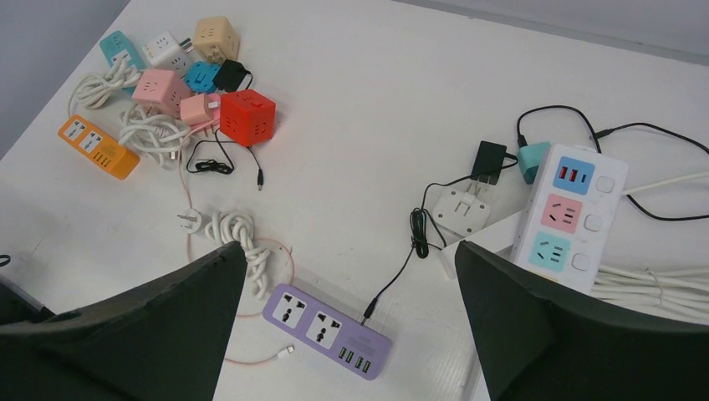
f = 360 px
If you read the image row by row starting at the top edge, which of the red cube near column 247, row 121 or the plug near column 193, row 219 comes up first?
the red cube

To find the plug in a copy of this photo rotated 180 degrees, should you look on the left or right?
right

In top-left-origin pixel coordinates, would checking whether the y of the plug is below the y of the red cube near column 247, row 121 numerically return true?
no

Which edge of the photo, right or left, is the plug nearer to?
left

